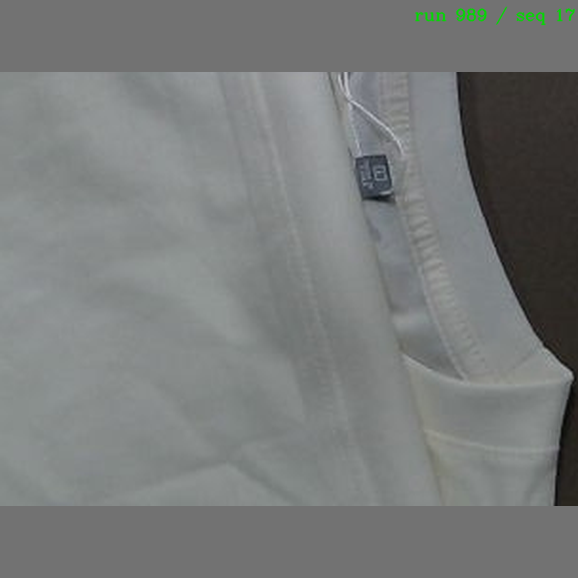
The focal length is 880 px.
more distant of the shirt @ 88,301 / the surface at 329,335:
The shirt @ 88,301.
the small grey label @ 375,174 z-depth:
0.30 m.
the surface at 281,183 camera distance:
0.32 m.
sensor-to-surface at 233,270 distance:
0.33 m.
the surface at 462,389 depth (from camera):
0.28 m.
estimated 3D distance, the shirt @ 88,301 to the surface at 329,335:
0.11 m.
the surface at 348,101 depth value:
0.31 m.
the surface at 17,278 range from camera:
0.39 m.
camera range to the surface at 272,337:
0.32 m.
